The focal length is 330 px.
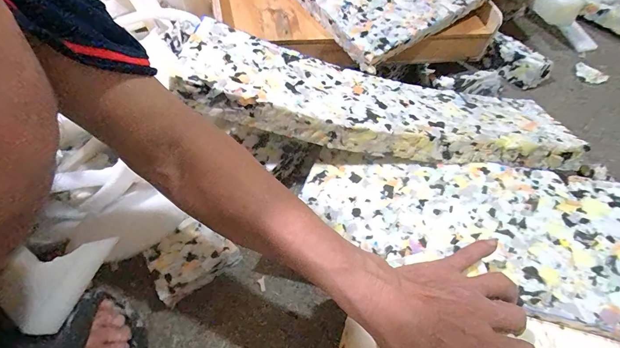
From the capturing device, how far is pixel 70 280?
351mm

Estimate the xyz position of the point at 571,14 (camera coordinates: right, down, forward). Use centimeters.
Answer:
(60.2, -36.8, 72.0)

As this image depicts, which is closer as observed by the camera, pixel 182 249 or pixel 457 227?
pixel 457 227

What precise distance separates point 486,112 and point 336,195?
27.9cm

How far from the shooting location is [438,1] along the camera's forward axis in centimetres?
56.4

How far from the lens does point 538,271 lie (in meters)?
0.335

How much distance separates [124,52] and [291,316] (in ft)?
1.045

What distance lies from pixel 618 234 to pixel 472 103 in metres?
0.257

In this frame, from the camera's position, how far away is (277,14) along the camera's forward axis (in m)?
0.548

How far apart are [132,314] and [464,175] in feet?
1.486

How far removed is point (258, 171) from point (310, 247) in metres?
0.079

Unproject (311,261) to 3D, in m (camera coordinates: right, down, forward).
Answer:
(0.002, 0.069, 0.259)

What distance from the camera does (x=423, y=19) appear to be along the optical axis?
0.529 m

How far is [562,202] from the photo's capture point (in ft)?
1.267

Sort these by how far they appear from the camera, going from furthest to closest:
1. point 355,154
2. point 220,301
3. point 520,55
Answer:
1. point 520,55
2. point 355,154
3. point 220,301

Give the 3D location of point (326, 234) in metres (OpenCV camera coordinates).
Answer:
(0.015, 0.051, 0.278)

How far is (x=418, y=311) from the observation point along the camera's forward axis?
0.825ft

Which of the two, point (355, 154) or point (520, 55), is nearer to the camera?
point (355, 154)

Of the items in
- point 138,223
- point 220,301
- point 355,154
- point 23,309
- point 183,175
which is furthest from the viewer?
point 138,223

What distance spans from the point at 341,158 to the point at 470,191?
7.03 inches

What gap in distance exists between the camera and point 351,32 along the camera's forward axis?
0.509 m

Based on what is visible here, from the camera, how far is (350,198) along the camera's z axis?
42.4 cm

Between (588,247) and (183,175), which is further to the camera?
(588,247)
